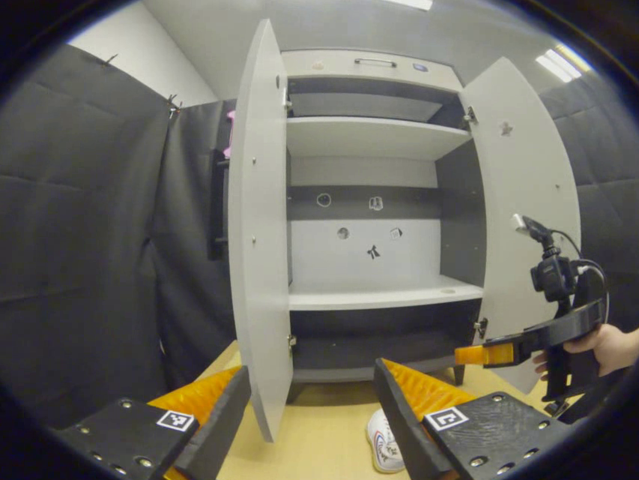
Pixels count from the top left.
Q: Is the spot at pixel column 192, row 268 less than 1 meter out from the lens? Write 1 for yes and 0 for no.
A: 1
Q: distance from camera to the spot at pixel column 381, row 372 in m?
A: 0.120
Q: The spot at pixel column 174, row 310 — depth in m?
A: 0.727
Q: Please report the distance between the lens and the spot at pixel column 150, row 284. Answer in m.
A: 0.722
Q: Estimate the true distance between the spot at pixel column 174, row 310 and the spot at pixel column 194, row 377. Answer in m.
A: 0.339
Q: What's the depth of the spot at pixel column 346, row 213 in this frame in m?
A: 0.695
